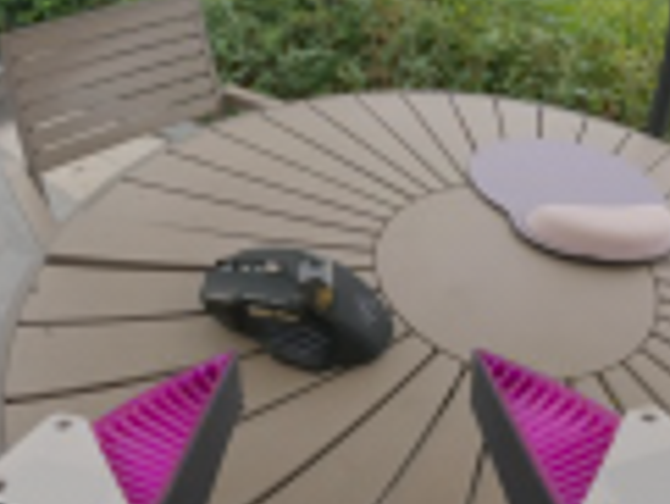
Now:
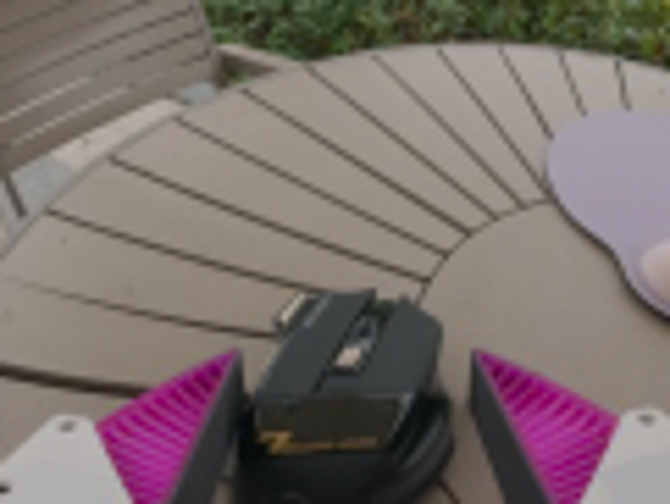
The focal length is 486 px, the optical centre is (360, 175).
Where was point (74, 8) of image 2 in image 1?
[104, 40]
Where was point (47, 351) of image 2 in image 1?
[133, 254]
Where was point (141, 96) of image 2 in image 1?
[154, 123]
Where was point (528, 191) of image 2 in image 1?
[454, 178]
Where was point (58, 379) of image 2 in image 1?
[143, 269]
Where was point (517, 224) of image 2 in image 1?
[443, 198]
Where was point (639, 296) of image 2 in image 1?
[521, 235]
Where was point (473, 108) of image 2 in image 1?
[423, 132]
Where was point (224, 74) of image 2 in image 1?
[220, 111]
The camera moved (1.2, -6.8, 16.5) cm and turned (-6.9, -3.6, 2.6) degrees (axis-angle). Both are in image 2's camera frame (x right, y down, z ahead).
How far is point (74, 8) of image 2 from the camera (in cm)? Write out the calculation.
Same point in image 1: (104, 40)
Lens distortion: too large to triangulate
Depth ≈ 71.1 cm
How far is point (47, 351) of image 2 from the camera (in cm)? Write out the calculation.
Same point in image 1: (133, 254)
Lens distortion: too large to triangulate
Depth ≈ 20.9 cm
